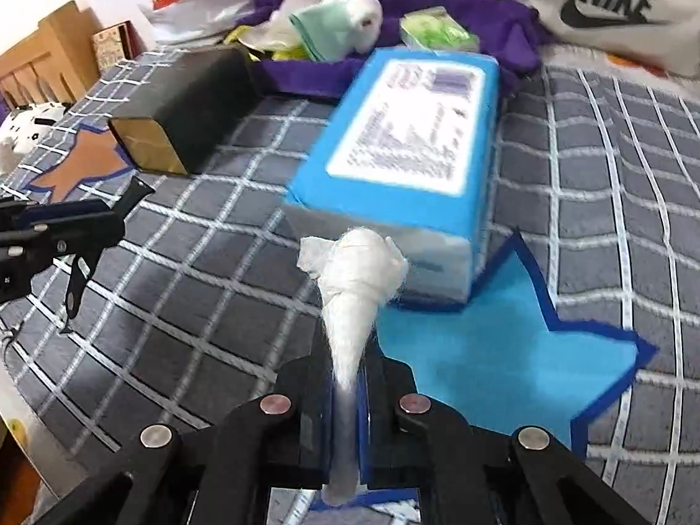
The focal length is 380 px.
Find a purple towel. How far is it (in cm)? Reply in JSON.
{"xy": [507, 28], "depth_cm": 32.0}
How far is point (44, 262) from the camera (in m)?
0.13
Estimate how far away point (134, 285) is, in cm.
22.6
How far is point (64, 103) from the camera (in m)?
0.99
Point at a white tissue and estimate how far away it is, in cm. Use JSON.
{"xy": [359, 272], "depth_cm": 11.8}
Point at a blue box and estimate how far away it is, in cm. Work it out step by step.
Position in the image: (400, 160)
Endpoints: (307, 156), (487, 180)
Span in the image = √((487 − 307)² + (180 − 156)²) = 182 px
Actual span ≈ 8.8 cm
Distance = focal length × actual span / span in the image = 380 × 8.8 / 182 = 18.4 cm
